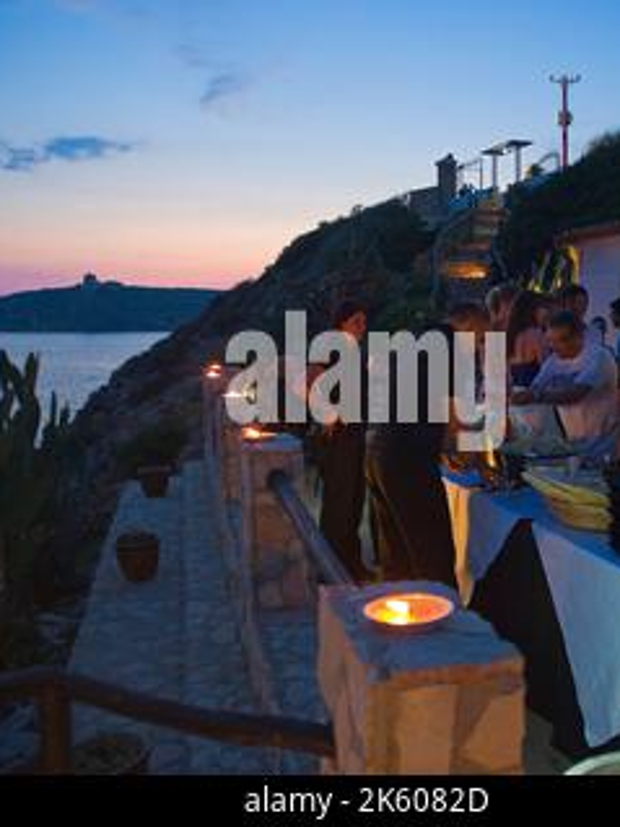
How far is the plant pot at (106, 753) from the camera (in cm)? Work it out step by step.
Opposite edges: (73, 753), (150, 753)
Physical size ~ 31.1 cm
Apparent size = 150 - 73 = 77 px
Focal length ~ 800 px
Depth = focal length * physical size / apparent size = 800 * 31.1 / 77 = 323.1 cm
